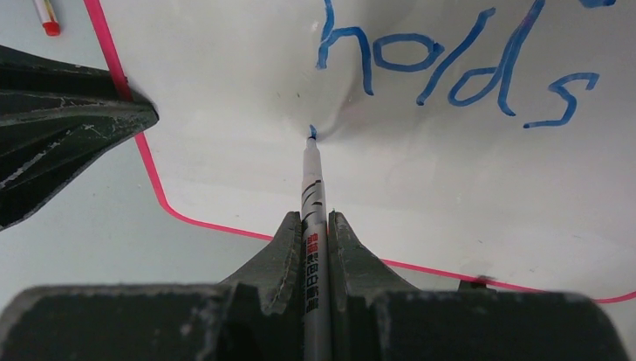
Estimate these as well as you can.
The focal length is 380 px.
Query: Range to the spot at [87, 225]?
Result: 0.303 m
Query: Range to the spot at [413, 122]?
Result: 0.167 m
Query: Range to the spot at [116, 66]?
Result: 0.165 m
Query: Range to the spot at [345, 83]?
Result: 0.154 m
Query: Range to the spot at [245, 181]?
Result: 0.224 m
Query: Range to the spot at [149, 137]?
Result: 0.204 m
